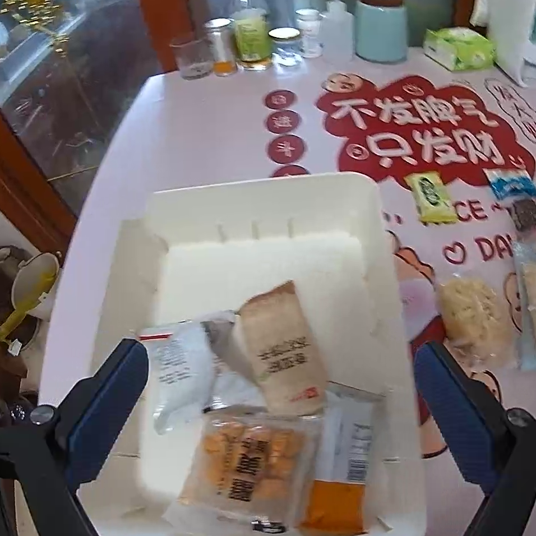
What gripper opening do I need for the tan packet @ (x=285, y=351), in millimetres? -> 60
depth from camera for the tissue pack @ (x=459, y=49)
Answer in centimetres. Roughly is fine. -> 51
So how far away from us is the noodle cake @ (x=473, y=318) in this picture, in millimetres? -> 271
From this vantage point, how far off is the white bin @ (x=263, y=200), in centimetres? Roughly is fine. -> 33
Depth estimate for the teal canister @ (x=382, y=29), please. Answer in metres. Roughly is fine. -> 0.52
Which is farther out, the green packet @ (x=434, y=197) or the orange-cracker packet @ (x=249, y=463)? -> green packet
